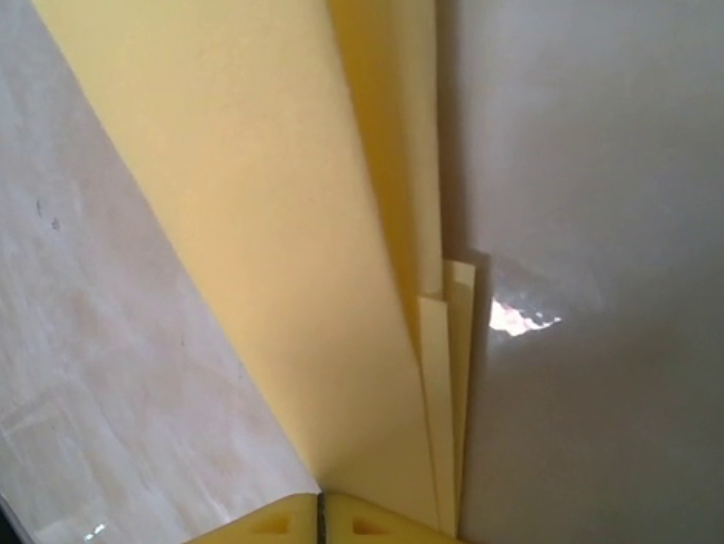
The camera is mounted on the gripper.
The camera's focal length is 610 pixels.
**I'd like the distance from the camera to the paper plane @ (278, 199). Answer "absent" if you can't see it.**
7.3 cm.

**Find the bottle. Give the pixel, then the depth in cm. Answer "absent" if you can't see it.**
absent

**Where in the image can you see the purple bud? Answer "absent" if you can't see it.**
absent

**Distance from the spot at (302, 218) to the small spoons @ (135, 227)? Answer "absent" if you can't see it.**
absent

